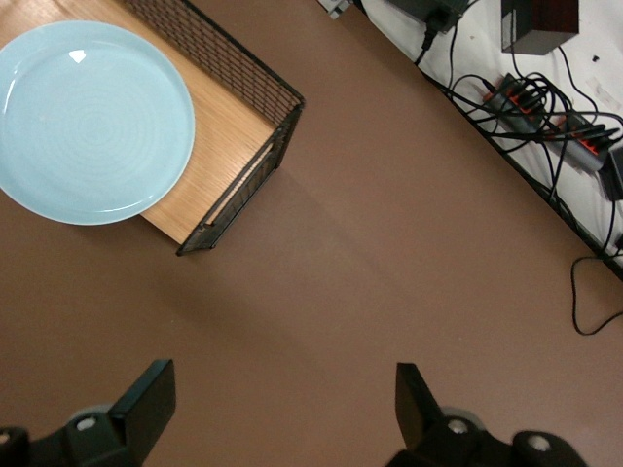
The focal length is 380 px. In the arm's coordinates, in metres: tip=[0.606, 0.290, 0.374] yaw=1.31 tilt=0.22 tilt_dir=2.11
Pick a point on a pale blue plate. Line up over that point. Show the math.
Pale blue plate: pixel (92, 122)
Spot straight below the gripper: (262, 288)
Gap right in the image ≈ -0.163 m
Gap up in the image ≈ 0.175 m
Image right, in the arm's axes = (cos(yaw), sin(yaw)) = (cos(1.31), sin(1.31)) = (0.258, 0.966)
Image up, in the arm's axes = (-sin(yaw), cos(yaw)) = (-0.966, 0.258)
Move = gap right * image right + gap up * image up = -0.163 * (0.258, 0.966) + 0.175 * (-0.966, 0.258) = (-0.211, -0.112) m
Target = tip + move = (0.606, 0.290) + (-0.211, -0.112) = (0.395, 0.178) m
Distance to move = sqrt((-0.211)^2 + (-0.112)^2) = 0.239 m
Lined up before the move (within 0.02 m)? 0.239 >= 0.02, so no
